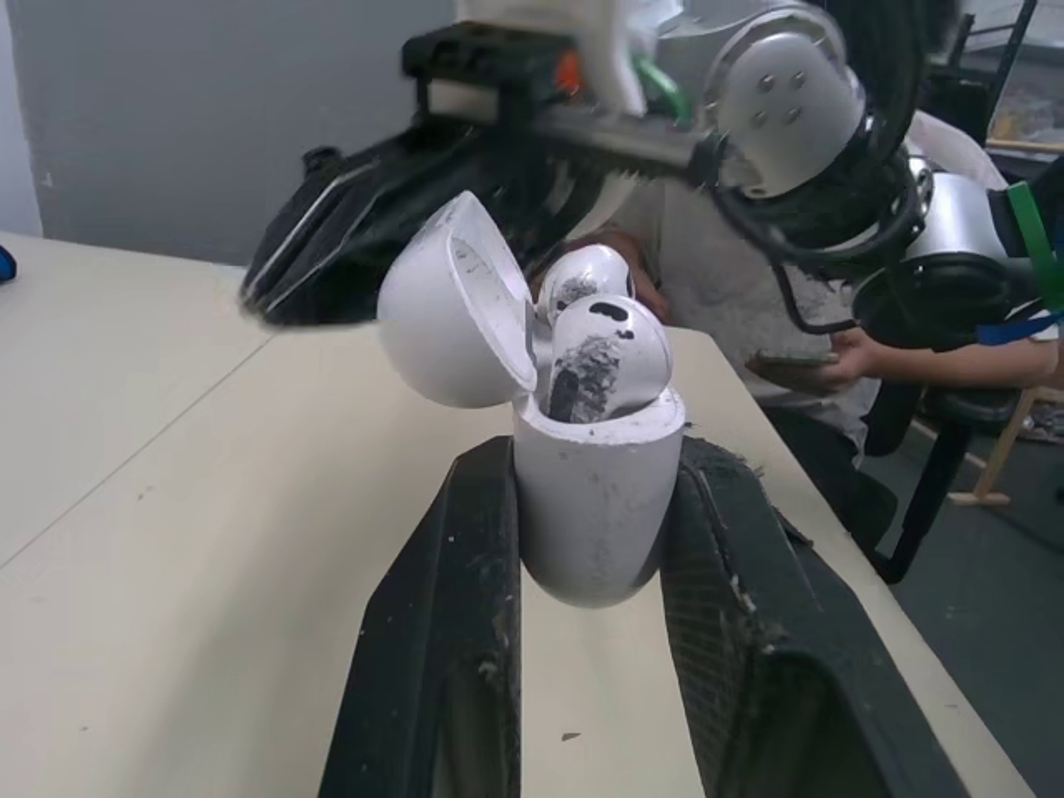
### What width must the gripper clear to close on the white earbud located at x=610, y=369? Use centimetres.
About 1.3 cm

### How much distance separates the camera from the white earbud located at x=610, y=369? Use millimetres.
About 71 mm

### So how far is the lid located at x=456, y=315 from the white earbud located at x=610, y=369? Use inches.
About 0.7 in

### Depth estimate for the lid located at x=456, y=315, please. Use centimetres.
About 7.3 cm

